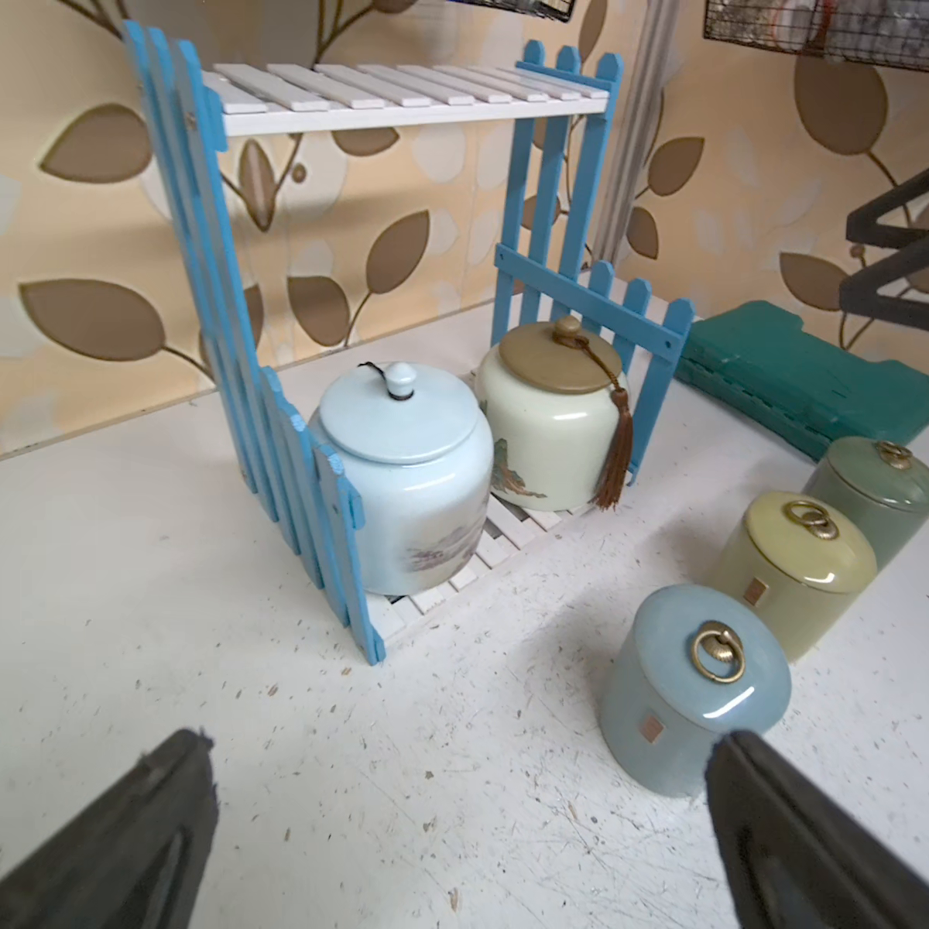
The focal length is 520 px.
Moving your eyes downward from the top of the picture, which do you hit first: the blue-grey canister near (702, 682) or the white knob?
the white knob
From the camera's view, the space between the blue-grey canister near (702, 682) and the white knob lies on which side of the blue-grey canister near (702, 682), left or right?
left
If the blue-grey canister near (702, 682) were pushed a little toward the right edge of the frame, would it get farther from the centre?
yes
Suppose the brown tassel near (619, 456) gets flicked horizontally so it leaves the picture as soon as possible. Does it go left or right?
right
A rangefinder aimed at the blue-grey canister near (702, 682) accidentally measured the brown tassel instead. Is the resulting reading for the blue-grey canister near (702, 682) too high or too low?
too high
If a tool must reach the yellow-green canister near (795, 566) from the side facing the brown tasselled lid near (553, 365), is that left or right, from the camera's view?
left
